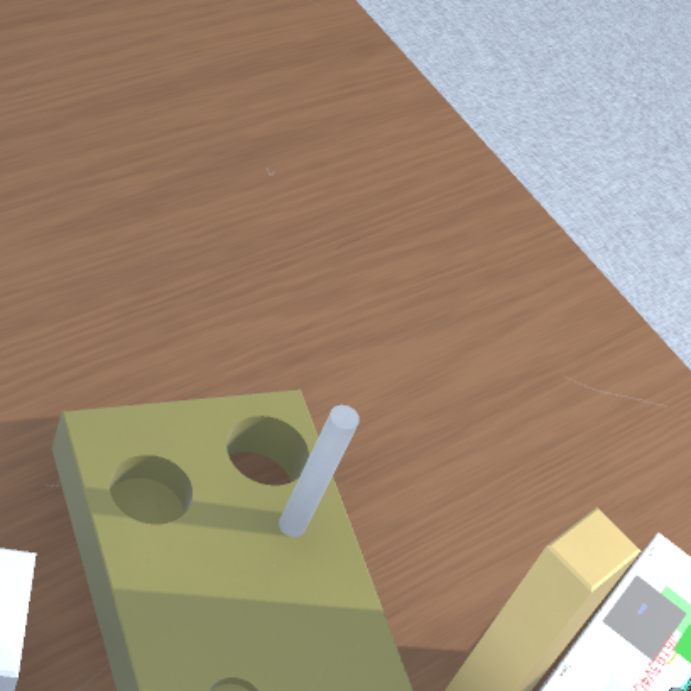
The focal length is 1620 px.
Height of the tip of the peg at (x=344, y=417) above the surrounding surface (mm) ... 57 millimeters
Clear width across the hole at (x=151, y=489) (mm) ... 25 millimeters
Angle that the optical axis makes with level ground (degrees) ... 47 degrees
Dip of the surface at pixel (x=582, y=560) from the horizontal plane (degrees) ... 0 degrees
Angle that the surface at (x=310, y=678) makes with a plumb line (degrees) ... 90 degrees
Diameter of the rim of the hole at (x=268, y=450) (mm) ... 27 millimeters
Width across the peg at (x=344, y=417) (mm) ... 9 millimeters
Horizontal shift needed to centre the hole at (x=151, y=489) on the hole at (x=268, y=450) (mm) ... 42 millimeters
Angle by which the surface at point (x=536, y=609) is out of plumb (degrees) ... 0 degrees
